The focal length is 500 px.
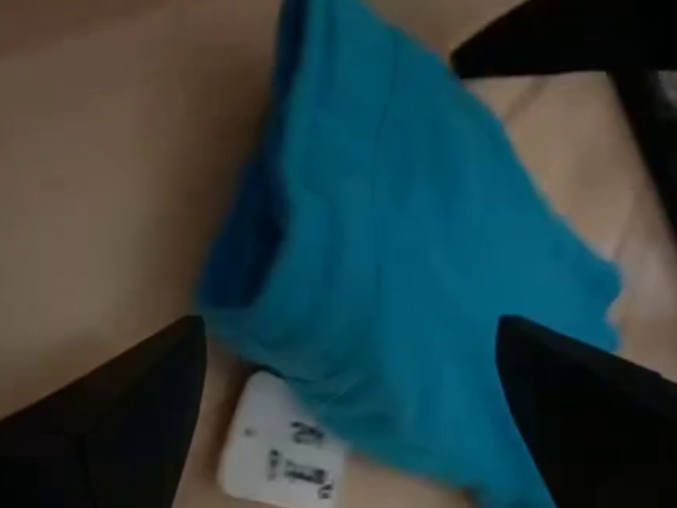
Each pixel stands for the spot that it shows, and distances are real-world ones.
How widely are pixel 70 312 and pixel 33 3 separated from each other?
0.266 ft

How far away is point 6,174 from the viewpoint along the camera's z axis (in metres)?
0.116

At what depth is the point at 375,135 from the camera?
0.482ft

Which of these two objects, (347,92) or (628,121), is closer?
(347,92)

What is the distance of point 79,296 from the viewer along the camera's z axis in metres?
0.124

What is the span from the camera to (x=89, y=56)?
13.4 cm

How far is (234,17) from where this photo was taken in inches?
6.74

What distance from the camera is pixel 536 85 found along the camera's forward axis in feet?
1.100

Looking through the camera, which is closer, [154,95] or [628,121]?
[154,95]

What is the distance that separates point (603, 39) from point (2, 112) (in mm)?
177

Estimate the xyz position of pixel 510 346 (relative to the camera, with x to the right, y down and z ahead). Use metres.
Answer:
(0.034, 0.018, 0.101)

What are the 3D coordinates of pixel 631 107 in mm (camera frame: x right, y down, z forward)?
(259, -130, 453)

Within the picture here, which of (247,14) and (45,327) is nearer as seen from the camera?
(45,327)

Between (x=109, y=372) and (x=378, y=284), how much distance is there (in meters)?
0.085

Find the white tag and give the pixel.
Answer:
(279, 451)

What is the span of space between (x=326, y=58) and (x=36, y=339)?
10.2cm

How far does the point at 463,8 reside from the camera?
284 millimetres

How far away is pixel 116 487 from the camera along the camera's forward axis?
0.216 ft
